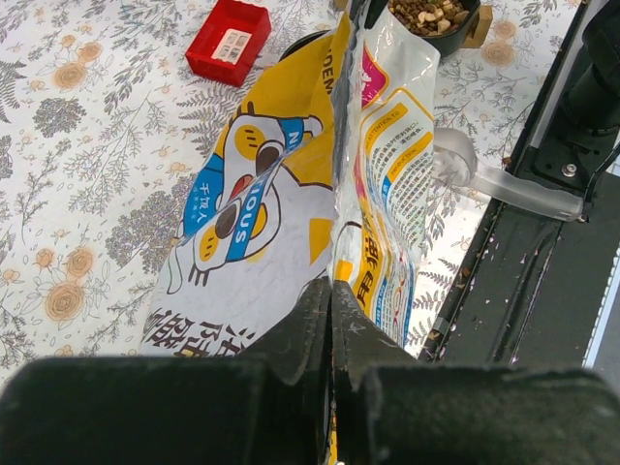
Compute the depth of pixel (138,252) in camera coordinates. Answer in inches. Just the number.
17.5

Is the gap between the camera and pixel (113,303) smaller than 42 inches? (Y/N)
Y

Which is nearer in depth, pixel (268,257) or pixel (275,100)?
pixel (268,257)

